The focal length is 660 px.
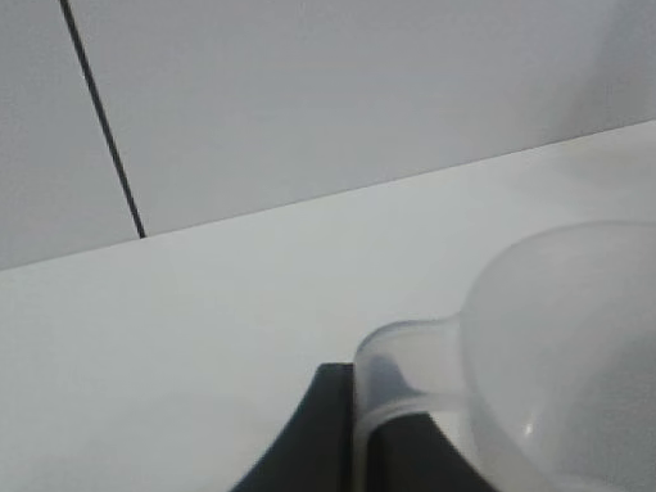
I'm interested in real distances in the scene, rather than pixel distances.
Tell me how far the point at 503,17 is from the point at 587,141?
0.11m

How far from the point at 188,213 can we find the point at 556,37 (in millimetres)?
233

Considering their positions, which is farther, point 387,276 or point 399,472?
point 387,276

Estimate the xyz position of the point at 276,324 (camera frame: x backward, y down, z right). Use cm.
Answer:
(-31.9, 3.8, -2.4)

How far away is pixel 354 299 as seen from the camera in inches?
12.87

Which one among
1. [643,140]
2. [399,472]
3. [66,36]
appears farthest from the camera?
[643,140]

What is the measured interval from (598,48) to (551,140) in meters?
0.06

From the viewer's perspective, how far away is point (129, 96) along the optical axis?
0.33 meters

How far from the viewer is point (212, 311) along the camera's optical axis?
13.07 inches

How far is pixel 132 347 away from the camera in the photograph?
0.32 metres

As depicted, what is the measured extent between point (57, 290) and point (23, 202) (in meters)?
0.05

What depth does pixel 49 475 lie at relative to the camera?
0.872ft

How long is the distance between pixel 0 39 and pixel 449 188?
9.55 inches

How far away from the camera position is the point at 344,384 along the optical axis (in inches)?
4.22

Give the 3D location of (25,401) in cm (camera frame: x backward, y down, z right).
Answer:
(-29.9, 6.8, -13.2)

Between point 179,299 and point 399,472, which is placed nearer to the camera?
point 399,472

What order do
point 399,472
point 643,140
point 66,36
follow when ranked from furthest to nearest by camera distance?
1. point 643,140
2. point 66,36
3. point 399,472

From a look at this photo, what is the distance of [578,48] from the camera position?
38.7cm

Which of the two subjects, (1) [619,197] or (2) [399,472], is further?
(1) [619,197]

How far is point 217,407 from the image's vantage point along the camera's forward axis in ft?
0.93

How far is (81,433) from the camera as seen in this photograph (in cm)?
28.0

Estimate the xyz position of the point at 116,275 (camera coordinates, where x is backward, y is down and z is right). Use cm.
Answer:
(-36.0, 1.6, -11.2)

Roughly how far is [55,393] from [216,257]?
0.10m
